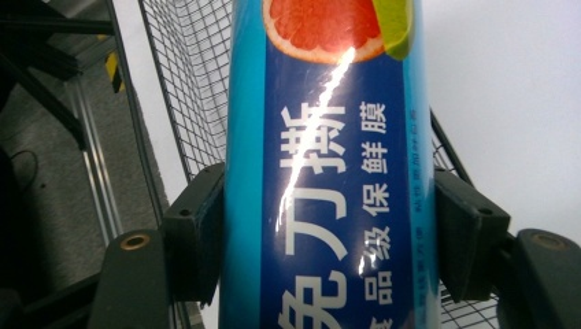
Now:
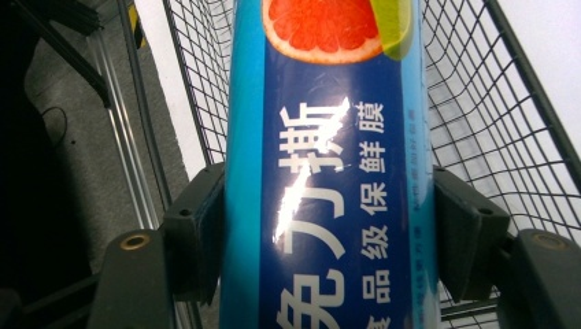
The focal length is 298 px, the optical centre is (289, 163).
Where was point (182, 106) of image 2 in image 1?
[166, 140]
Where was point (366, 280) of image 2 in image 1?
moved
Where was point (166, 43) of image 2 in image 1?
[151, 87]
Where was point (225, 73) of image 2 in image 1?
[204, 112]
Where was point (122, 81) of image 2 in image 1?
[99, 124]
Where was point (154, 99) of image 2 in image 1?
[131, 140]
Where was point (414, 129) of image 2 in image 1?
moved
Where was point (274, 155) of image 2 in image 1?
moved
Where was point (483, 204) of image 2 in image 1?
on the gripper
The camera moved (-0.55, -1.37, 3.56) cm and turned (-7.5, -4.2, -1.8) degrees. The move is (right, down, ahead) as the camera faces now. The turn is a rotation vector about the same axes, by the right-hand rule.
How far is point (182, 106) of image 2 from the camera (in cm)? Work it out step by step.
Same point in image 1: (166, 140)
Lens distortion: small
Corrected for the turn = (166, 140) rotated by (7.5, 4.2, 1.8) degrees = (190, 98)
Parallax in x = 190 - 182 = 8 px, too small to triangulate
Depth by eye ≈ 26.4 cm
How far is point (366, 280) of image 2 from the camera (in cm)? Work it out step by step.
Same point in image 1: it moved, so can't triangulate
Depth by eye ≈ 6.3 cm
